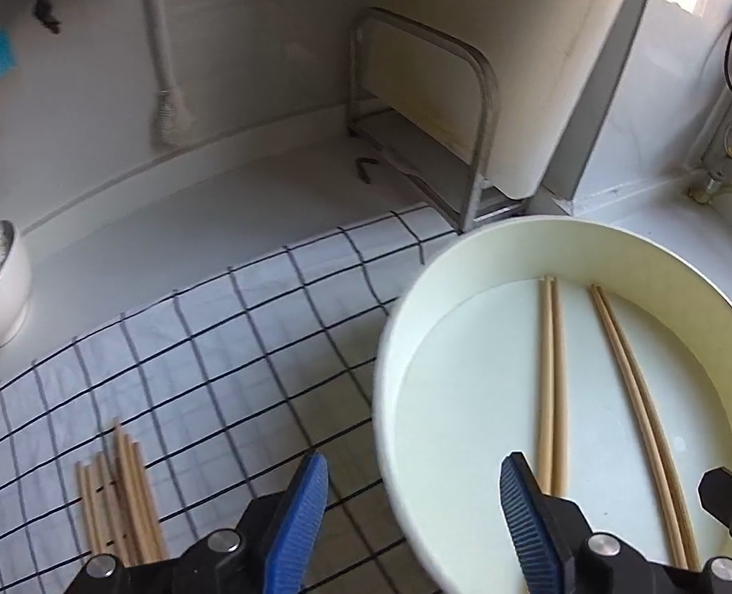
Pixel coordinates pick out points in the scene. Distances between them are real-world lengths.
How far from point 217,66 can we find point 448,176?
25.7 cm

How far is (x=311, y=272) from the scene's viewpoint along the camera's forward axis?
32.0 centimetres

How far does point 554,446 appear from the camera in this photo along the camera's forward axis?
230 mm

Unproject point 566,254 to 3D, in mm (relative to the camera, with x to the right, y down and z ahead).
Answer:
(149, -35, 298)

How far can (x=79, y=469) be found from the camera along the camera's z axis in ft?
0.791

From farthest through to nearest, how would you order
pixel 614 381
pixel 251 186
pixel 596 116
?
pixel 251 186, pixel 596 116, pixel 614 381

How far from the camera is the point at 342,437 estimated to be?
0.264 meters

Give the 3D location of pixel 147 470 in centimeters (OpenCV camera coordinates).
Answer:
(-15.1, 11.0, 24.6)

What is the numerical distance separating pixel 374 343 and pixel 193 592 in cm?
25.4

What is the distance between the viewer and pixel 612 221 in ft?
1.300

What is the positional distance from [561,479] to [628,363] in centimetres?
10.7

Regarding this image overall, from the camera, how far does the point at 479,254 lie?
0.277m

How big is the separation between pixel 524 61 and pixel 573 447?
0.257m

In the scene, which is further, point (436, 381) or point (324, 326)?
point (324, 326)

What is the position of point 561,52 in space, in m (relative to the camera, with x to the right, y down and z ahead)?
(0.120, -0.165, 0.227)

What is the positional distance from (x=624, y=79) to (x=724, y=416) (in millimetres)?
275

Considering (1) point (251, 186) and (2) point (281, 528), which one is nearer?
(2) point (281, 528)

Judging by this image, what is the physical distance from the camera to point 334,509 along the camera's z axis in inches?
9.24

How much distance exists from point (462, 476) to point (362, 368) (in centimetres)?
10.5

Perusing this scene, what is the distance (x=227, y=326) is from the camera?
1.015 ft

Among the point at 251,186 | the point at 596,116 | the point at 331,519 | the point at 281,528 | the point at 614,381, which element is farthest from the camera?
the point at 251,186

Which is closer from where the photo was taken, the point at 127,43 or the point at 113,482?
the point at 113,482

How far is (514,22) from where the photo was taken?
0.791ft
